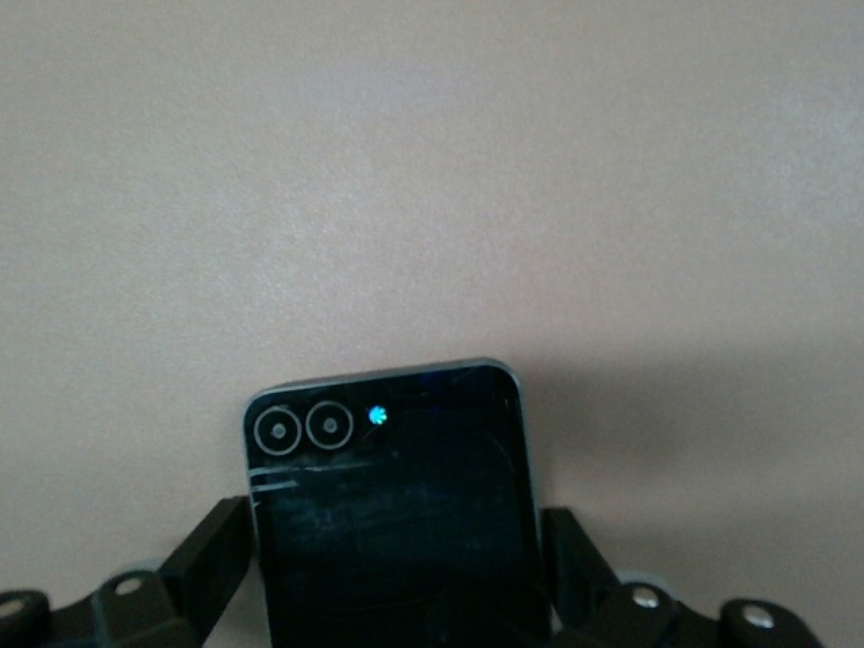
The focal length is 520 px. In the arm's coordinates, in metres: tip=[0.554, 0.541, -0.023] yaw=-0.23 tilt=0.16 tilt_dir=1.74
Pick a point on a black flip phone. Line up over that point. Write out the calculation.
Black flip phone: at (392, 512)
Spot straight below the gripper: (401, 516)
Error right in the image ≈ 0.002 m
Error up in the image ≈ 0.012 m
Image right, in the arm's axes = (cos(yaw), sin(yaw)) = (cos(-0.23), sin(-0.23)) = (0.974, -0.228)
Image up, in the arm's axes = (-sin(yaw), cos(yaw)) = (0.228, 0.974)
Move = error right × image right + error up × image up = 0.002 × (0.974, -0.228) + 0.012 × (0.228, 0.974) = (0.005, 0.011) m
Target = tip + move = (0.554, 0.541) + (0.005, 0.011) = (0.559, 0.552) m
Distance to move = √(0.005² + 0.011²) = 0.012 m
Lined up to begin with (within 0.02 m)? 0.012 < 0.02, so yes
